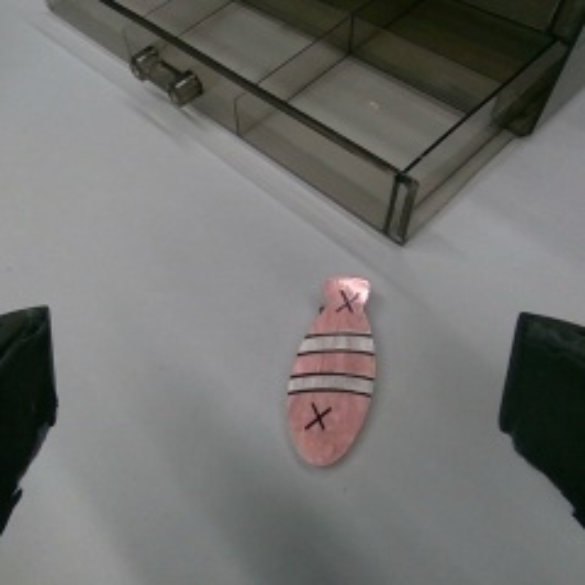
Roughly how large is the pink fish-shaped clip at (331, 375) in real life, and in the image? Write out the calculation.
True span ≈ 5.5 cm
Endpoints: (331, 279), (331, 461)
Apparent span = 461 - 279 = 182 px
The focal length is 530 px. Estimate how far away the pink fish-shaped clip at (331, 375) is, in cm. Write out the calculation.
Distance from the camera = focal length * true span / apparent span = 530 * 5.5 / 182 = 16.0 cm
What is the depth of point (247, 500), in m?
0.138
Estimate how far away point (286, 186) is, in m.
0.194
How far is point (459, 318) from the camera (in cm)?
15.9
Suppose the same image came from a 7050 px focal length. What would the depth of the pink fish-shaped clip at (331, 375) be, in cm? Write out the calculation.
Distance from the camera = focal length * true span / apparent span = 7050 * 5.5 / 182 = 213.0 cm
